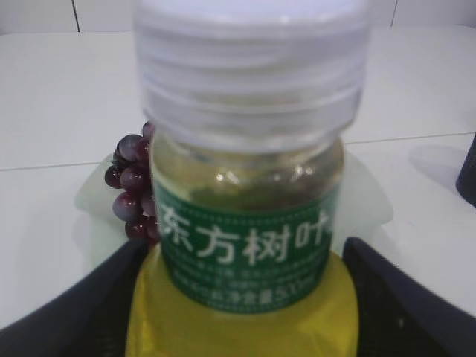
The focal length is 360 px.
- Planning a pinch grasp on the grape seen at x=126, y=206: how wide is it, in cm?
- around 1.8 cm
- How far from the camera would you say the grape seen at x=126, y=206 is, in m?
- around 0.233 m
